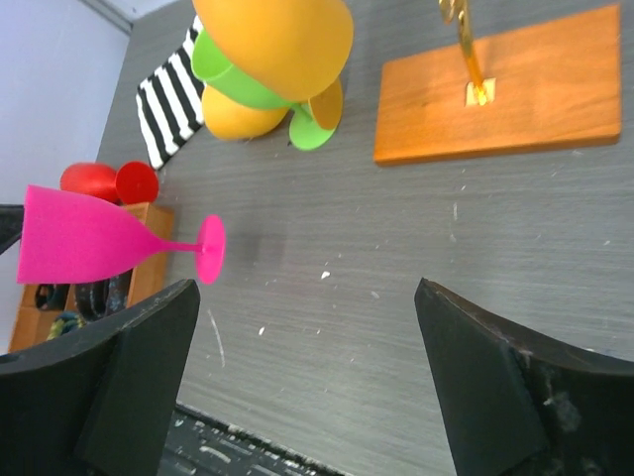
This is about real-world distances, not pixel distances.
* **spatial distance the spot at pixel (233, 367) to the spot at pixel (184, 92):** 18.2 in
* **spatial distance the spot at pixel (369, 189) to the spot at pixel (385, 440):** 10.0 in
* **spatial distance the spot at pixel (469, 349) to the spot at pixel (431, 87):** 14.2 in
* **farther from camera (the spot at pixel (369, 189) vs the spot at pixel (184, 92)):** The spot at pixel (184, 92)
